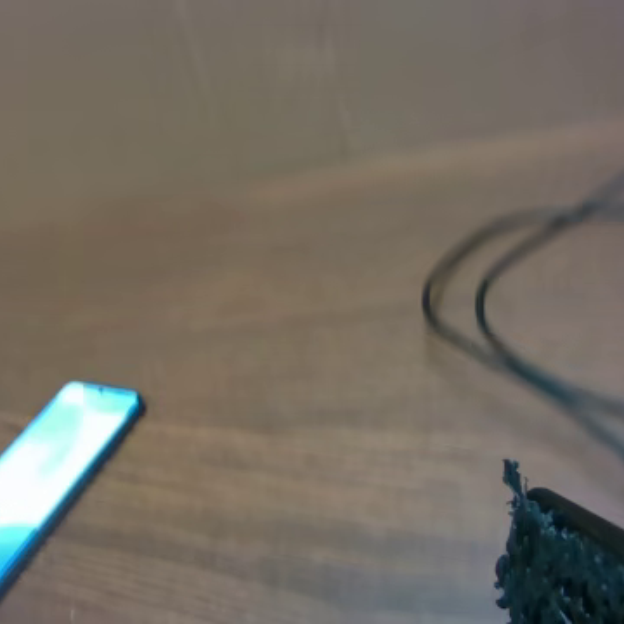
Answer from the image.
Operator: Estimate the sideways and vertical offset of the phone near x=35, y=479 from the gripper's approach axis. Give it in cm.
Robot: left: 13 cm, down: 16 cm
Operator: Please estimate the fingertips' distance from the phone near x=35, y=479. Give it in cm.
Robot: roughly 28 cm
